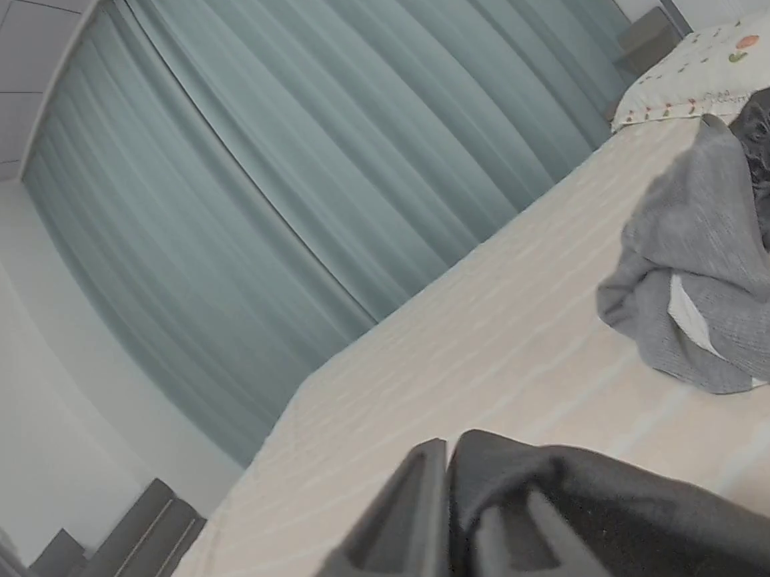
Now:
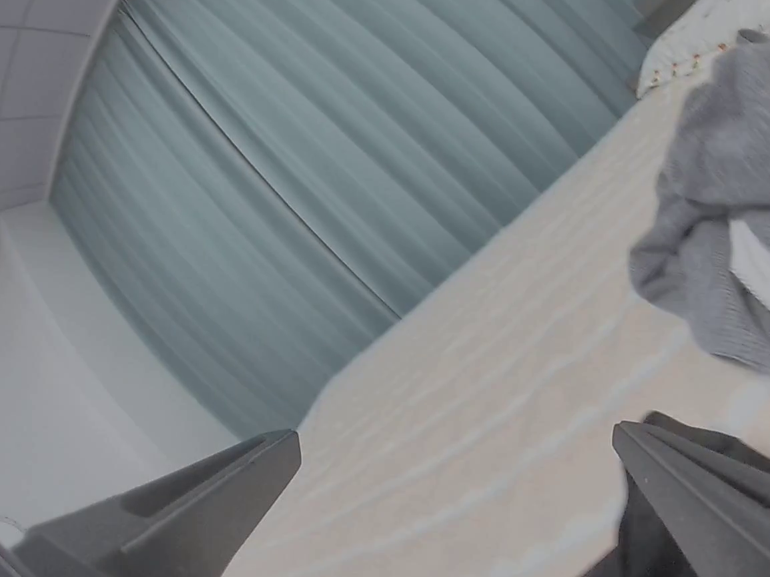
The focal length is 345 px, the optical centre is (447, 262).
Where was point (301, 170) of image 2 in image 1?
[288, 172]
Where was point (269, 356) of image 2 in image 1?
[242, 353]
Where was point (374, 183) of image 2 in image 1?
[359, 190]
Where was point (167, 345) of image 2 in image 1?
[137, 336]
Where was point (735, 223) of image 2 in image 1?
[674, 278]
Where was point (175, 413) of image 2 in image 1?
[142, 406]
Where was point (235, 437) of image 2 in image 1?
[201, 433]
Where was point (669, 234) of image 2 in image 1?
[628, 278]
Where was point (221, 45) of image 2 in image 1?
[216, 40]
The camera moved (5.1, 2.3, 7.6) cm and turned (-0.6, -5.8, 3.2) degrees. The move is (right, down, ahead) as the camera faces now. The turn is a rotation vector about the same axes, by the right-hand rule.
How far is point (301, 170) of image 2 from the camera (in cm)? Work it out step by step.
In image 1: (288, 172)
Lens distortion: too large to triangulate
Depth by eye ≈ 136.9 cm
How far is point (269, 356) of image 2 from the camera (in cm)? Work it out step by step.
In image 1: (242, 353)
Lens distortion: too large to triangulate
Depth by eye ≈ 168.3 cm
